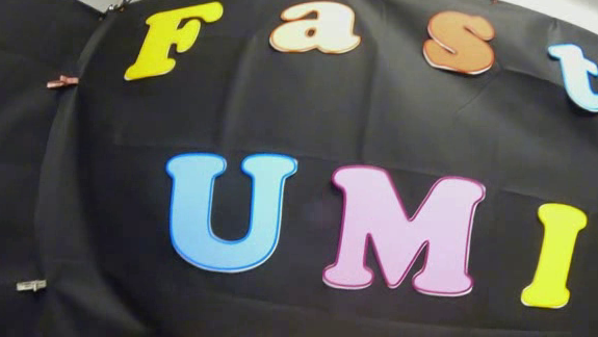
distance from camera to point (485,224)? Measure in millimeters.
about 679 millimeters

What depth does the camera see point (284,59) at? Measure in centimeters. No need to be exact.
about 84 centimeters

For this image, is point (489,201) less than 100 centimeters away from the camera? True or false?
true

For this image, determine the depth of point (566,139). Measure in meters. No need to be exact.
about 0.69 meters

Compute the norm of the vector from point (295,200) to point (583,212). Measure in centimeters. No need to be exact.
about 73 centimeters

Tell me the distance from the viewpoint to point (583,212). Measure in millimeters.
about 645 millimeters

